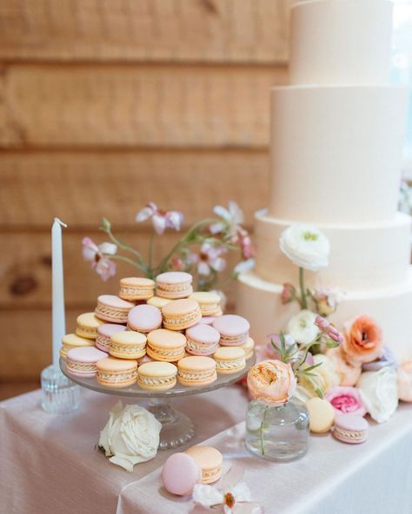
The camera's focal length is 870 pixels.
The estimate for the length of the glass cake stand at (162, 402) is 22.0 cm.
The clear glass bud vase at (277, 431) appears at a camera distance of 102.3 cm.
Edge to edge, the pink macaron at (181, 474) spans 4.5 cm.
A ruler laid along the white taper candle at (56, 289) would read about 18.8 cm.
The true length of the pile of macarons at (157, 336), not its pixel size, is 21.6 cm.
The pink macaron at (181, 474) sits 94.0 cm from the camera.
